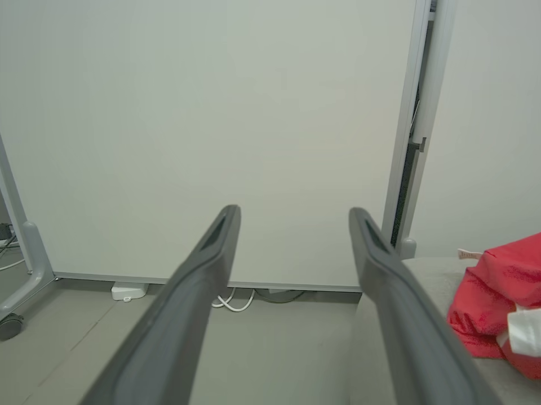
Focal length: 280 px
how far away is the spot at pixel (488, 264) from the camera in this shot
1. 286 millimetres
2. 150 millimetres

1

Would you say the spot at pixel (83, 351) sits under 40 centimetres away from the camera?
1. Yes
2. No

2

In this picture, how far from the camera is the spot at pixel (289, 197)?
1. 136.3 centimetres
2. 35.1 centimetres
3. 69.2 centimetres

3

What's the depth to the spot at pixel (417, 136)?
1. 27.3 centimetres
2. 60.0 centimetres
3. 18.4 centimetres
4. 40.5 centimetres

2

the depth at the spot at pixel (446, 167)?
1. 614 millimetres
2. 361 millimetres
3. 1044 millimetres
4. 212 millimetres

1

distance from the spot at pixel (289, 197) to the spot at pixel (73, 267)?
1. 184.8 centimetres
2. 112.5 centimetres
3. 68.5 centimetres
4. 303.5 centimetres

3

